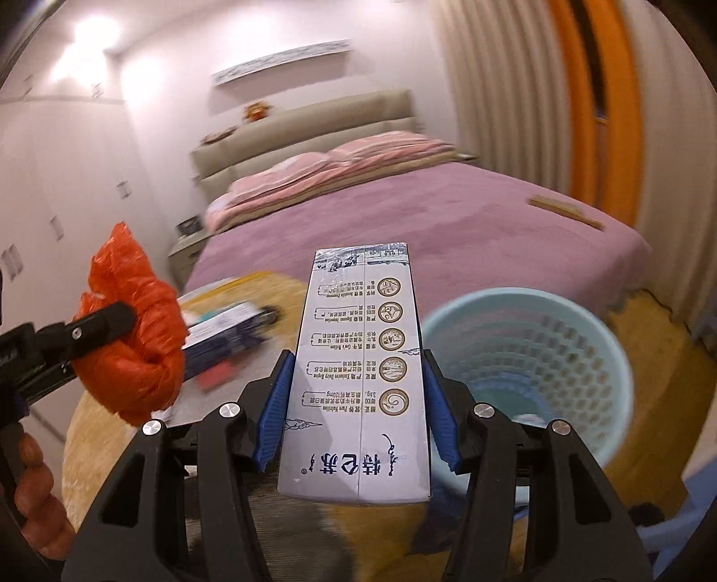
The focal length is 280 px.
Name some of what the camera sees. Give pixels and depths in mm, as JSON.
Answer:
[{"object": "purple cover", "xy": [425, 215], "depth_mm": 982}, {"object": "tall white milk carton", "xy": [358, 376], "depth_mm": 106}, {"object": "pale blue perforated basket", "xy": [529, 358], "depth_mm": 347}]

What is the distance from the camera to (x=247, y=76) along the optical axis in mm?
1578

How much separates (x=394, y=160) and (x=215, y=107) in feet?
5.00

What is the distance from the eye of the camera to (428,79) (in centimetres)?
194.4

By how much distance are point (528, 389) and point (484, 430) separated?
0.40 meters

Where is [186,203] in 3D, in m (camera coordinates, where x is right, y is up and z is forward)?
(-1.490, 0.760, 1.959)

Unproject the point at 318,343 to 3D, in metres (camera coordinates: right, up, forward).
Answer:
(-0.017, -0.023, 0.117)

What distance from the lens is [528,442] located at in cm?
6.5

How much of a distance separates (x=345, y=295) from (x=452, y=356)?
10.80 inches

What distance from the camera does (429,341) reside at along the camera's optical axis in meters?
0.31

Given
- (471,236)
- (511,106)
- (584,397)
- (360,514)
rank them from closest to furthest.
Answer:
1. (360,514)
2. (584,397)
3. (471,236)
4. (511,106)

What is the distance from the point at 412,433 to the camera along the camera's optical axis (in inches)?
3.47

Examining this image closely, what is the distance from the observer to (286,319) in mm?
341

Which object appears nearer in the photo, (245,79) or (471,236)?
(471,236)

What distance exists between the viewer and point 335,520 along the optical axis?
0.490 ft

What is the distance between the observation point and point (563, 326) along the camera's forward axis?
28.5cm

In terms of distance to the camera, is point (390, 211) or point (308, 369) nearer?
point (308, 369)
